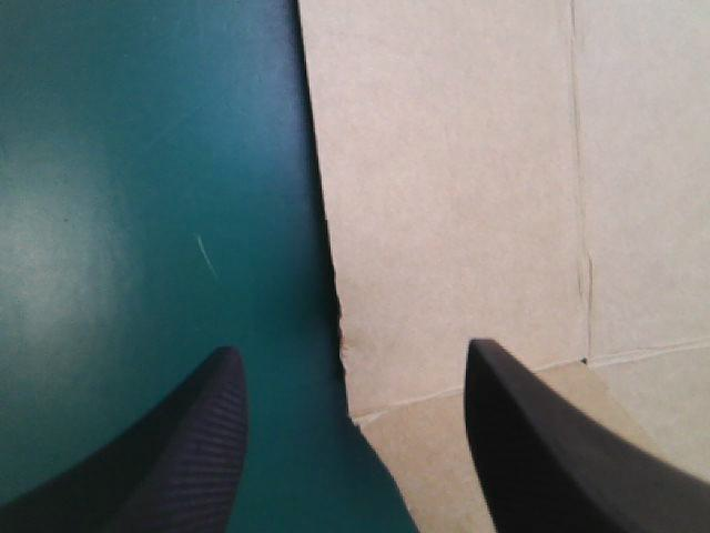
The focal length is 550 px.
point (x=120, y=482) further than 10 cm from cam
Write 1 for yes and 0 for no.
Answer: 0
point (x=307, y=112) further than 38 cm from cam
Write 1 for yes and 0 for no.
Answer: 0
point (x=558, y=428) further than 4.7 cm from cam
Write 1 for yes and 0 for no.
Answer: 1
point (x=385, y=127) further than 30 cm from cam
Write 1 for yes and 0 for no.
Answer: 0
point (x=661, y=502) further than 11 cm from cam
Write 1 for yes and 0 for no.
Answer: 0
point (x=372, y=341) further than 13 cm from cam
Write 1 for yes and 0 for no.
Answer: 1
